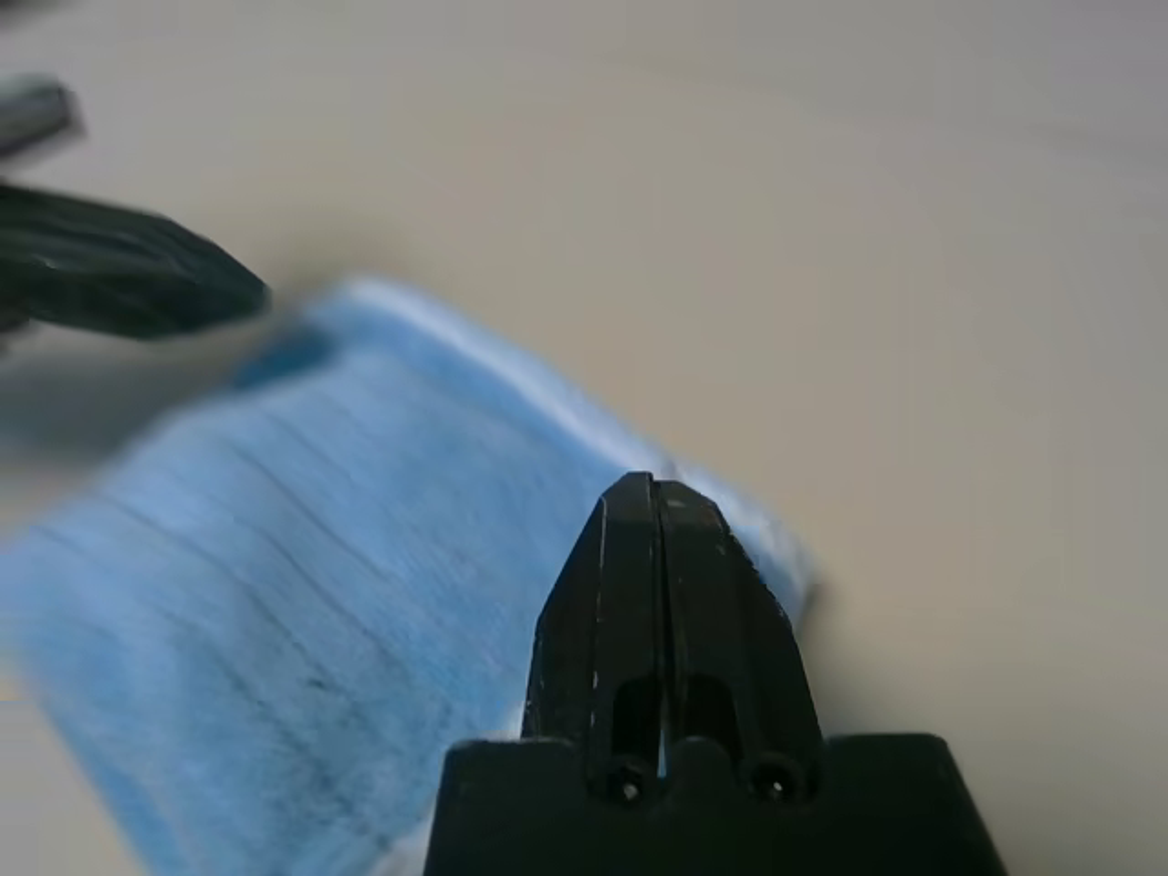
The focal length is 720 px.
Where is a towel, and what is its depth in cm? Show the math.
Position in the image: (261, 628)
Edges: (89, 778), (616, 419)
Apparent span = √((616 − 89)² + (778 − 419)²) = 638 px
Real span ≈ 13.8 cm
Distance from the camera = focal length × real span ÷ apparent span = 720 × 13.8 ÷ 638 = 15.6 cm
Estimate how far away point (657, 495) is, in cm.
11.6
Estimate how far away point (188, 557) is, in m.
0.164
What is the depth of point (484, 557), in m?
0.160
